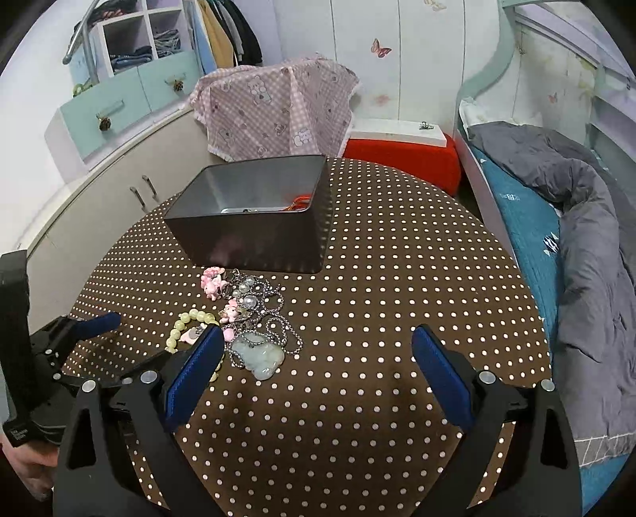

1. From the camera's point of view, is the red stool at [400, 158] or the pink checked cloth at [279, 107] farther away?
the red stool
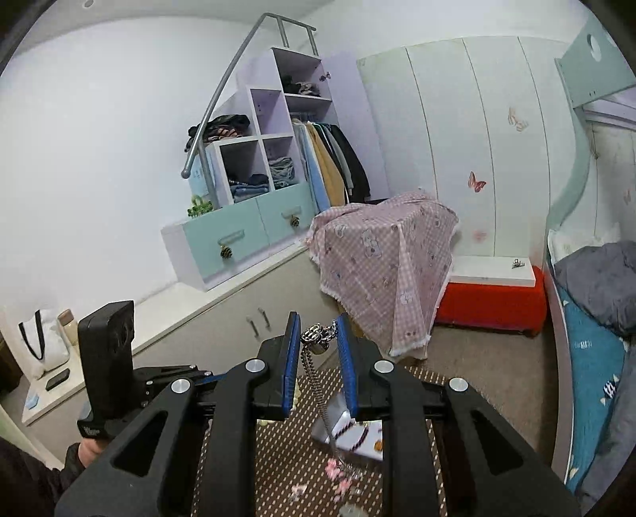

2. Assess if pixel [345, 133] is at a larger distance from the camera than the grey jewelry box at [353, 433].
yes
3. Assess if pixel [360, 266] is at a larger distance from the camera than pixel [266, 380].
yes
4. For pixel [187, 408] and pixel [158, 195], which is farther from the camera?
pixel [158, 195]
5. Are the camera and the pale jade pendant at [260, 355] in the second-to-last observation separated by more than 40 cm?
no
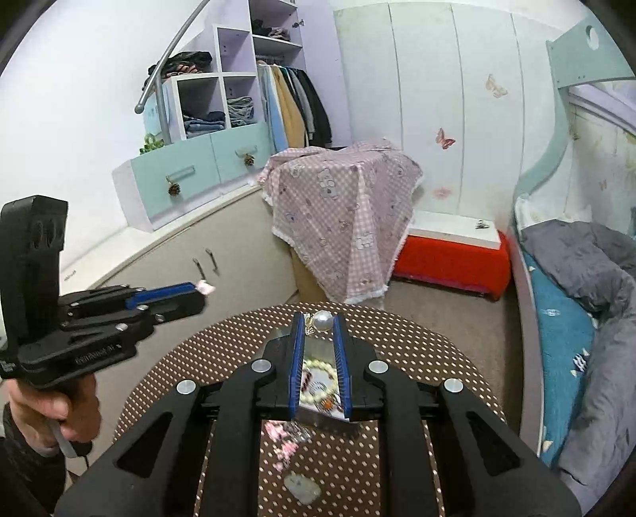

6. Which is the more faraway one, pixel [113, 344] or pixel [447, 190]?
pixel [447, 190]
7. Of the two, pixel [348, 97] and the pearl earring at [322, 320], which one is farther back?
pixel [348, 97]
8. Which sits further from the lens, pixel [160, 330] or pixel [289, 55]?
pixel [289, 55]
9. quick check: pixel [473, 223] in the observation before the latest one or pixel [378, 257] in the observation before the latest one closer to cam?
pixel [378, 257] in the observation before the latest one
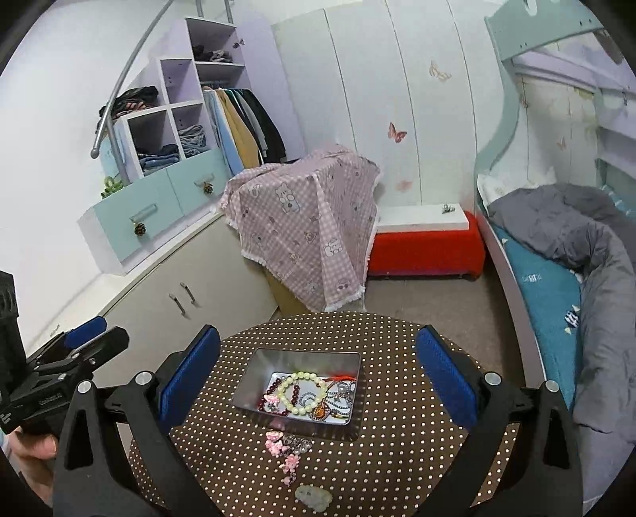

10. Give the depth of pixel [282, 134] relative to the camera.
147.4 cm
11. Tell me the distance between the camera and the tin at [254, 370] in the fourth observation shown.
30.0 cm
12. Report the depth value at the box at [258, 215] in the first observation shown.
17.4 cm
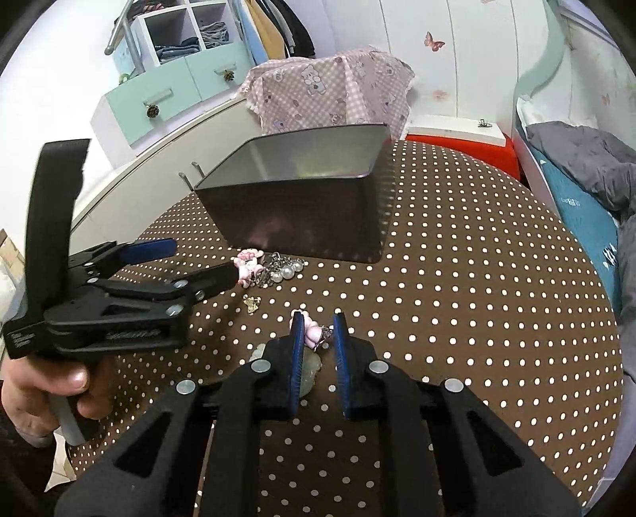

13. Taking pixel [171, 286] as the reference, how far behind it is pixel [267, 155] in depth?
12.6 cm
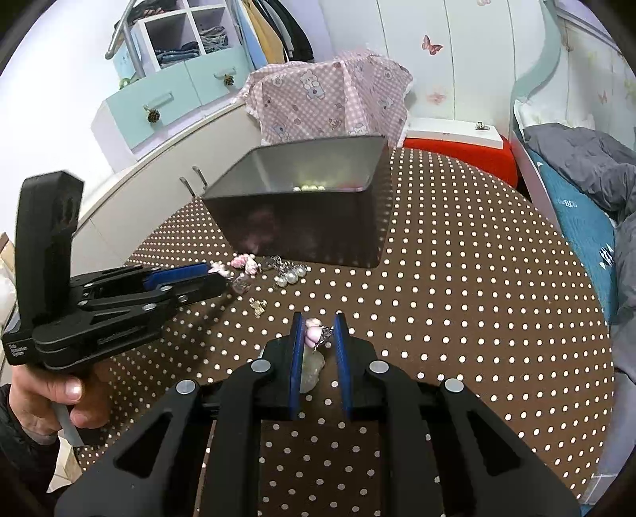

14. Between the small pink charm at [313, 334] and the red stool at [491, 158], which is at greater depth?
the red stool
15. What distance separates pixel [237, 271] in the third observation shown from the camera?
105.8 cm
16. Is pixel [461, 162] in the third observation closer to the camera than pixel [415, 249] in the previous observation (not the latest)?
no
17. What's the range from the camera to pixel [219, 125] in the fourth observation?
109.0 cm
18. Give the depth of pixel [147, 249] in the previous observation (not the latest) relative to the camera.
18.7 cm
